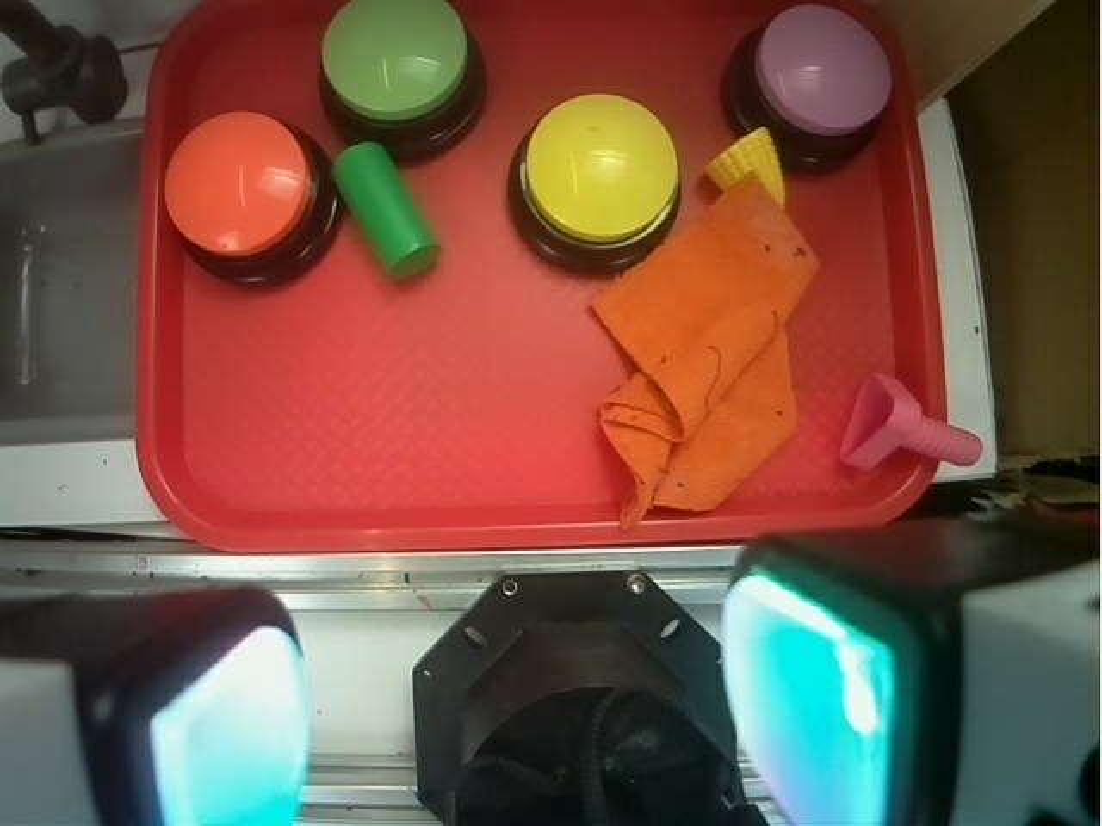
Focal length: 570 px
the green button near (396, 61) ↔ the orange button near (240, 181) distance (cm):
9.3
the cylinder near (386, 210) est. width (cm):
2.9
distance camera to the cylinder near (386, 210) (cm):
26.1
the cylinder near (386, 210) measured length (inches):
2.6
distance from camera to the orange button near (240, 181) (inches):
10.2
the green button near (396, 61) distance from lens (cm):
26.0
